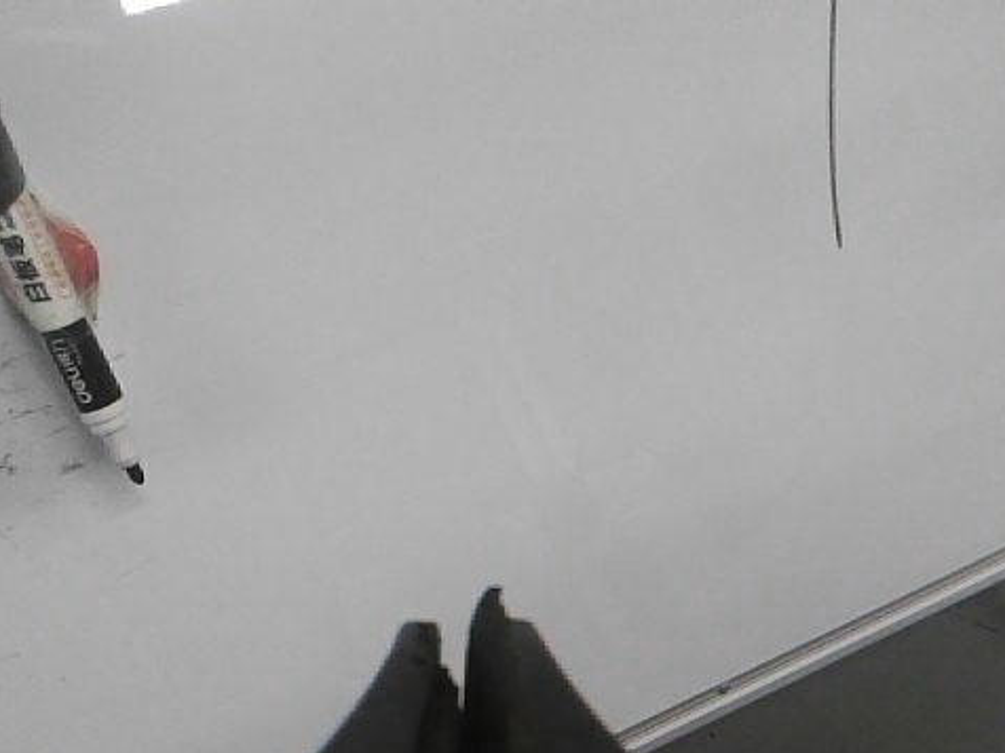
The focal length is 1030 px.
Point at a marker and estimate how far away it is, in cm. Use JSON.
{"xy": [36, 247], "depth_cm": 30.1}
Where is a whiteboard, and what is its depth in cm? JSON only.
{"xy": [482, 296], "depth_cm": 37.9}
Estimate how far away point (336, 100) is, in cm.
33.8
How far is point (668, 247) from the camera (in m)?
0.398
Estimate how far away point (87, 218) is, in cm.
32.5
